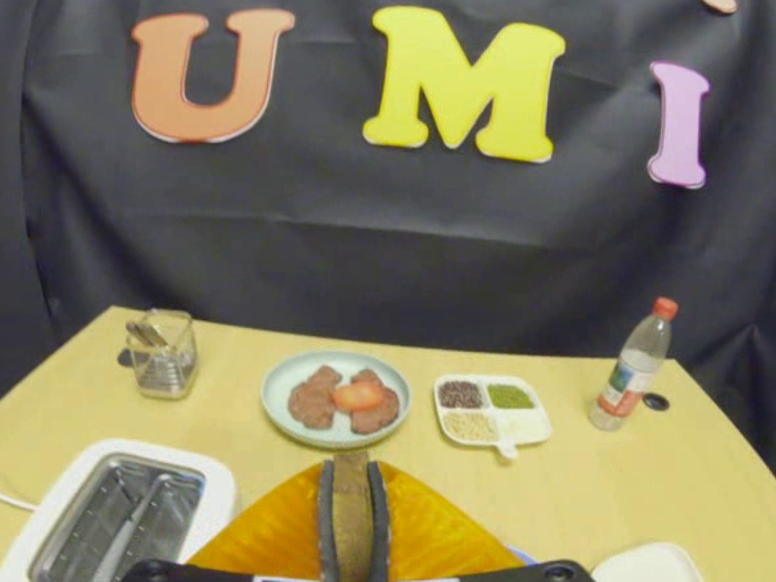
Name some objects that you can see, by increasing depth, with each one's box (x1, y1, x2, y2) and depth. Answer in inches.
- clear plastic bottle: [588, 296, 678, 431]; 18.9 in
- clear glass container: [127, 308, 197, 399]; 19.4 in
- divided white tray: [434, 374, 553, 460]; 20.9 in
- brown meat patty: [287, 365, 341, 430]; 21.7 in
- red tomato slice: [332, 381, 386, 413]; 21.9 in
- white plate: [260, 351, 411, 450]; 23.0 in
- yellow letter: [362, 7, 566, 163]; 26.8 in
- orange letter: [132, 9, 295, 143]; 27.3 in
- purple letter: [648, 62, 710, 189]; 27.8 in

